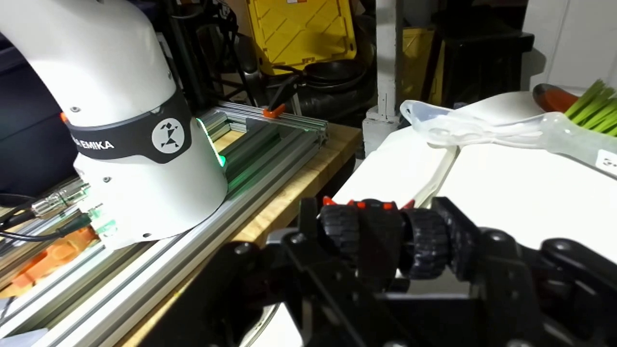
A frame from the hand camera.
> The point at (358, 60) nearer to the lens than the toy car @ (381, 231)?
no
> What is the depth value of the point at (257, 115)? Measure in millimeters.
approximately 634 millimeters
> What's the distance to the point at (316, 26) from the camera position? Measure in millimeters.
approximately 1857 millimeters
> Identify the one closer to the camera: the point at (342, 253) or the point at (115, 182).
the point at (342, 253)
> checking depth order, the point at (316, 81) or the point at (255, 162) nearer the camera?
the point at (255, 162)
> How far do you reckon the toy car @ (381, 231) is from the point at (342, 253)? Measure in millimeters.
approximately 18 millimeters
